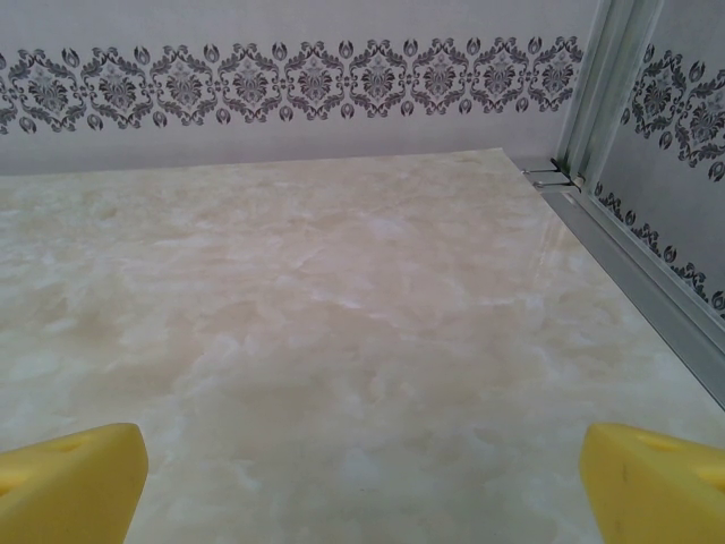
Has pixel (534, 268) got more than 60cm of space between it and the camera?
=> no
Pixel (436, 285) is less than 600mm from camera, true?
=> yes
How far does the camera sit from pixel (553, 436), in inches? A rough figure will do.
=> approximately 8in
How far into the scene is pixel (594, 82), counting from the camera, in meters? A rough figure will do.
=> approximately 0.42m
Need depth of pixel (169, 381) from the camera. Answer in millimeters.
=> approximately 222mm
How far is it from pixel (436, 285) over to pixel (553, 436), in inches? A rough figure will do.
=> approximately 4in
